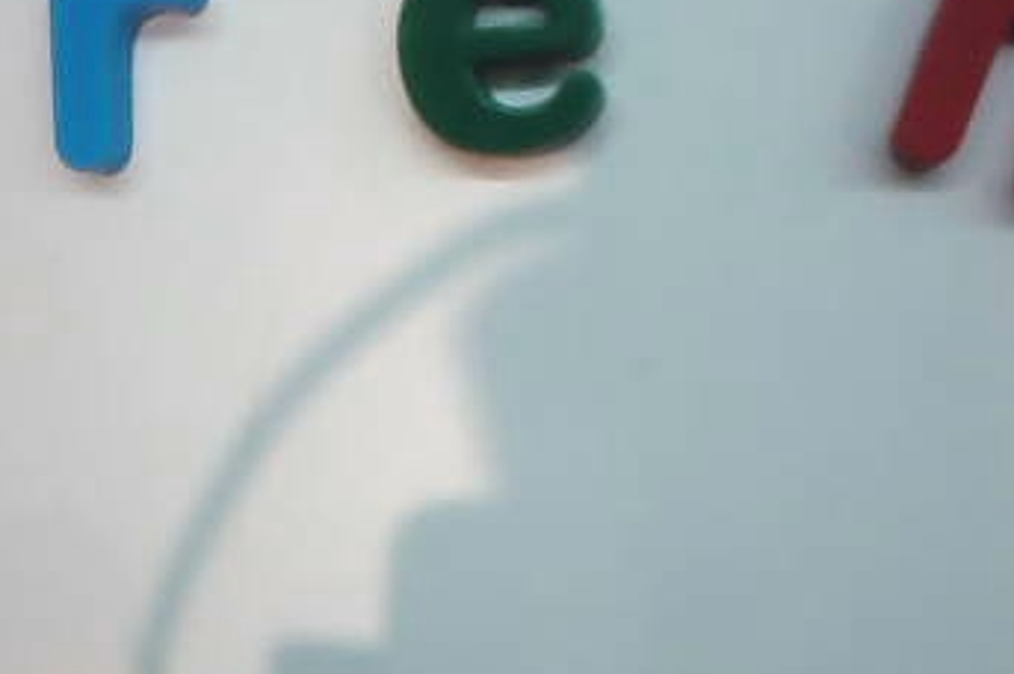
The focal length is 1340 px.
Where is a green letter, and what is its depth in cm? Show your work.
Position in the image: (450, 54)
Edges: (400, 42), (598, 42)
Size in pixels = 598 - 400 = 198 px
True size ≈ 2.1 cm
Depth = focal length * true size / size in pixels = 1340 * 2.1 / 198 = 14.2 cm
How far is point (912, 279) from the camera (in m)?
0.14
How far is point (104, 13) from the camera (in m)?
0.15
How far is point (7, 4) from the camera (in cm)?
15.7
